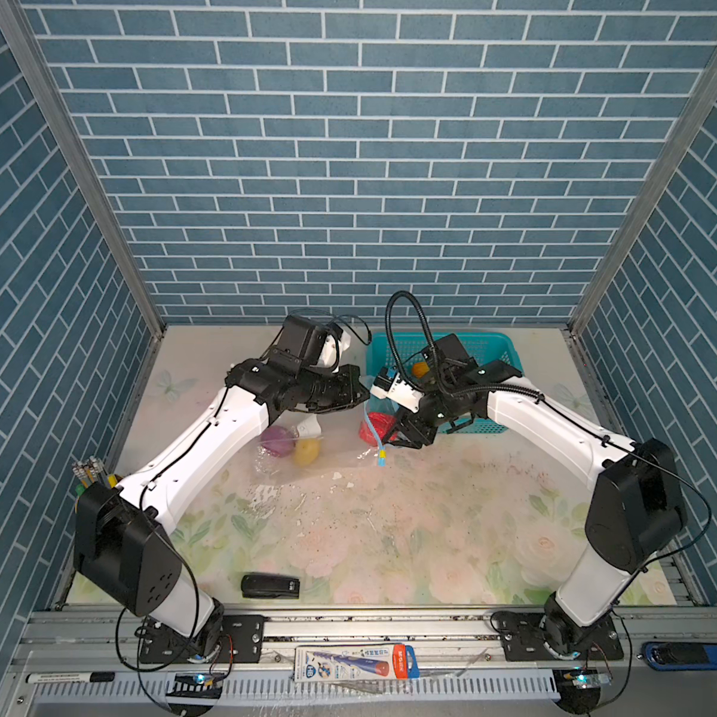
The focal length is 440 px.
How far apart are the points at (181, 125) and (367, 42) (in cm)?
38.1
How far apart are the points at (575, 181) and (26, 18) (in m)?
1.057
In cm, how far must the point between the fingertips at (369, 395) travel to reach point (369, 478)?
25.1
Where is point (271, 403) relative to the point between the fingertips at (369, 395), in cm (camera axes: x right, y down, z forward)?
-13.3, -0.6, -23.5
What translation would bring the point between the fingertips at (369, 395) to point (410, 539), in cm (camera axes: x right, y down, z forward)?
8.3, 28.8, 7.8
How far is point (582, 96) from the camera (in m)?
0.820
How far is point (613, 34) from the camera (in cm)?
74.7
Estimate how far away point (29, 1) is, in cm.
71.1
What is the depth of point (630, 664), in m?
0.696
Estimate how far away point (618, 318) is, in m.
1.092
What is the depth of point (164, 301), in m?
1.208
